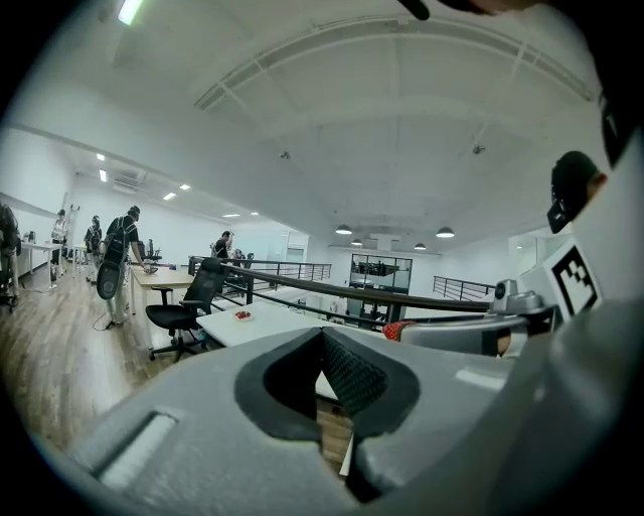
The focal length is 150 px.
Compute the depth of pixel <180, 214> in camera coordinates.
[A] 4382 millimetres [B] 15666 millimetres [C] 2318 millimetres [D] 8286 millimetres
[A] 4382 millimetres
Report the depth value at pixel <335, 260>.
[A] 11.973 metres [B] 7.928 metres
[B] 7.928 metres
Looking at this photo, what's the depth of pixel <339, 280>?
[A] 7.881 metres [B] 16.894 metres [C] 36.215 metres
[A] 7.881 metres
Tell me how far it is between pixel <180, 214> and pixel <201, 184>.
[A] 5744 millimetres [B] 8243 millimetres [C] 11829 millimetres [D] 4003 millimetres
[D] 4003 millimetres
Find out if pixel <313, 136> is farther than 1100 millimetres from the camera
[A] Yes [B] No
[A] Yes
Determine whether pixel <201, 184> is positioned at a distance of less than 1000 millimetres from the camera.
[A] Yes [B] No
[B] No
